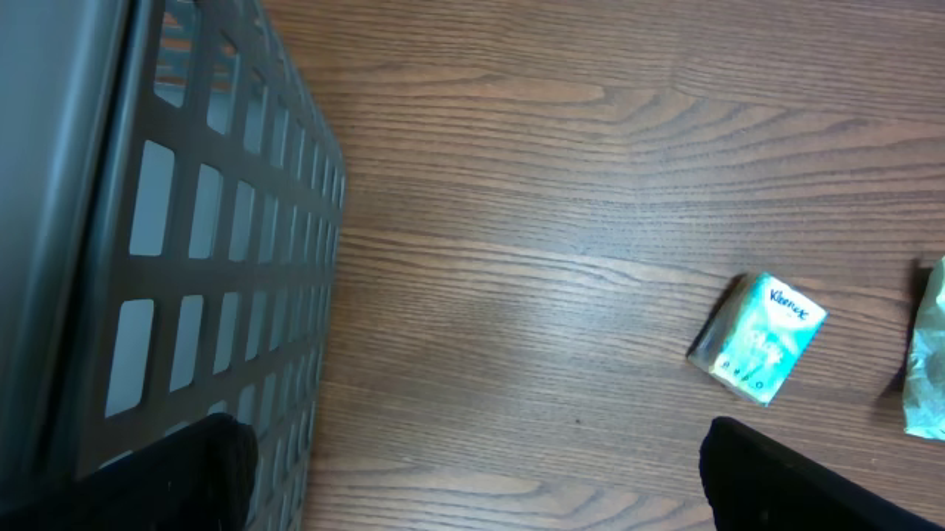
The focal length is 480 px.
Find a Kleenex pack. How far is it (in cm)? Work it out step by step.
Position in the image: (759, 332)
Edge pixels: (725, 384), (789, 288)
Size in the image = sqrt((789 - 725)**2 + (384 - 288)**2) = 115 px
Physical size ~ 7.5 cm
Distance = focal length * physical size / size in the image = 480 * 7.5 / 115 = 31.3 cm
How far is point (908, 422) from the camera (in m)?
0.31
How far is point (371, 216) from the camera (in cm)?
34.4
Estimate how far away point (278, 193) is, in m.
0.19
